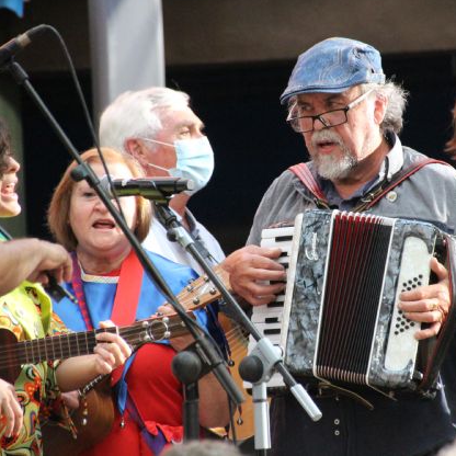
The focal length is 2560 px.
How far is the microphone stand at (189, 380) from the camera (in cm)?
725.9
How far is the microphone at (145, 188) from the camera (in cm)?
762.1
